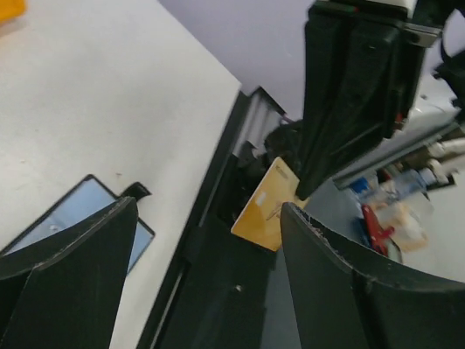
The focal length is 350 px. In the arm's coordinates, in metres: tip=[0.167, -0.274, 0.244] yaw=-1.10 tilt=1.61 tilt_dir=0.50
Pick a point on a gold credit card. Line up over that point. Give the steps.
Gold credit card: pixel (258, 223)
Spot straight below the gripper: (32, 329)
Gap right in the image ≈ 0.071 m
Gap up in the image ≈ 0.040 m
Image right, in the arm's axes = (cos(yaw), sin(yaw)) = (cos(-1.10), sin(-1.10)) = (0.454, -0.891)
Image up, in the arm's axes = (-sin(yaw), cos(yaw)) = (0.891, 0.454)
Move = gap right × image right + gap up × image up = 0.071 × (0.454, -0.891) + 0.040 × (0.891, 0.454) = (0.068, -0.045) m
Target = tip + move = (0.167, -0.274) + (0.068, -0.045) = (0.235, -0.319) m
Distance to move = √(0.068² + (-0.045)²) = 0.082 m
Already lined up (within 0.02 m)? 0.082 ≥ 0.02, so no
